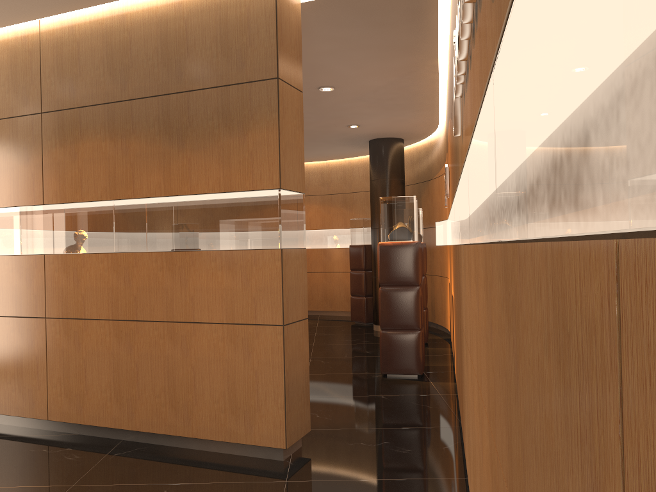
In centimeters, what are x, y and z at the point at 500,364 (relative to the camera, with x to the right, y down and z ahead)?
(39, 27, 127)

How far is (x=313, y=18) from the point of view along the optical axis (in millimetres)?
4600

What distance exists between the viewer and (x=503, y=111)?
113 centimetres

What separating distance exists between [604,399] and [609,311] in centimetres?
7

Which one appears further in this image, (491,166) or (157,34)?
(157,34)

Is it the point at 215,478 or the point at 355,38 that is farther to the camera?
the point at 355,38

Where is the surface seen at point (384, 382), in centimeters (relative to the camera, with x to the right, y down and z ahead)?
(60, 146, 605)

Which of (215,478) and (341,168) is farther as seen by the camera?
(341,168)

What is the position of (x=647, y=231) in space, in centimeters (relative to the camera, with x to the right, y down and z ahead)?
(20, -1, 36)

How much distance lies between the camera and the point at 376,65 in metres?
5.82

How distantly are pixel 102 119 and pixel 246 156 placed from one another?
132cm

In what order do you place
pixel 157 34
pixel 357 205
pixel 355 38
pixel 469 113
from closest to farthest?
1. pixel 469 113
2. pixel 157 34
3. pixel 355 38
4. pixel 357 205

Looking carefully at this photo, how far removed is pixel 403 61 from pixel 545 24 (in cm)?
532

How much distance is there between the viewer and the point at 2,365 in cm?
479

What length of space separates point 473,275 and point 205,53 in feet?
8.96

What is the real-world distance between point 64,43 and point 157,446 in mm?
3229

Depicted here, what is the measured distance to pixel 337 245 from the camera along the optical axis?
12084 mm

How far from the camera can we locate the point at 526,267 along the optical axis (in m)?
0.84

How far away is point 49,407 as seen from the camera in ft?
15.1

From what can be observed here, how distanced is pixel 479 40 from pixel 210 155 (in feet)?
8.85

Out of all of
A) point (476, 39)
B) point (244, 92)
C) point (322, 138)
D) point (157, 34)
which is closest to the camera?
point (476, 39)

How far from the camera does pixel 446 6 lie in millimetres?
4544

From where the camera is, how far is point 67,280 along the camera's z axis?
178 inches
